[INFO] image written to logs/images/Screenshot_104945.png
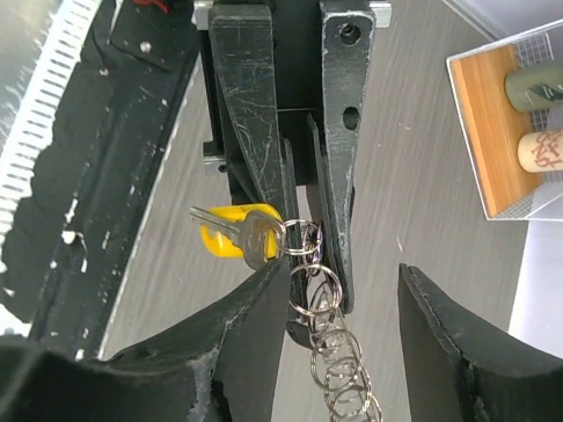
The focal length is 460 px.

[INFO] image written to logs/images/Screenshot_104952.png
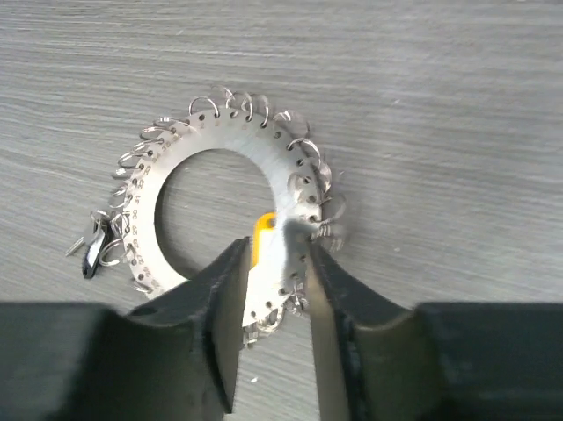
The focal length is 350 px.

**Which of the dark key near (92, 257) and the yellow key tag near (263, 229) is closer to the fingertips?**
The yellow key tag.

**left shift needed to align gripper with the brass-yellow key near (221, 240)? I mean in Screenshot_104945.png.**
Yes.

